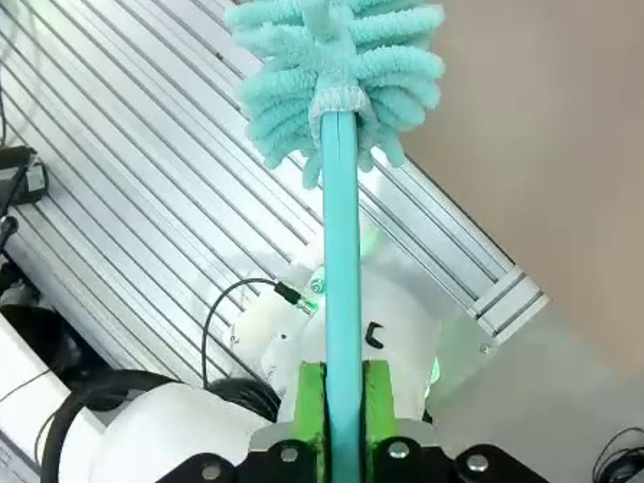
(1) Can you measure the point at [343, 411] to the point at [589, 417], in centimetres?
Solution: 146.4 centimetres
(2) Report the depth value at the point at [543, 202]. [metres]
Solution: 0.387 metres
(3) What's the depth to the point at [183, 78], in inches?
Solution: 22.5 inches
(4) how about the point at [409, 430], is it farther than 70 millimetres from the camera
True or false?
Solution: True
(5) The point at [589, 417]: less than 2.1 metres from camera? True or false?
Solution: True
